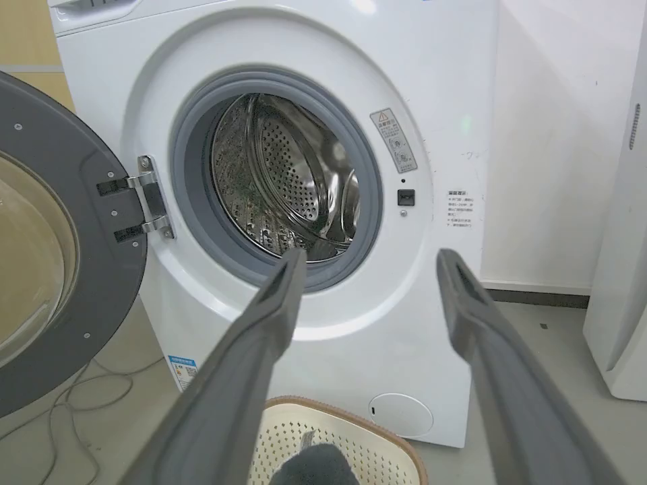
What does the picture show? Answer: A gripper's two grey fingers reach toward a white front-loading washing machine with its door open and a basket in front of it.
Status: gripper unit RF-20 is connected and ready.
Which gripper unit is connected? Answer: RF-20
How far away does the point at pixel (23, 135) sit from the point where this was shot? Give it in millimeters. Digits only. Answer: 435
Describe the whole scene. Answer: A white front-loading washing machine stands open, showing an empty-looking metal drum, with its round door swung to the left. A cream perforated basket with something dark grey in it sits on the floor in front, between two blurry gripper fingers. A cable lies on the grey floor at the left, and a white wall and another white object are at the right.
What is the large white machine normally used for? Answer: Washing clothes
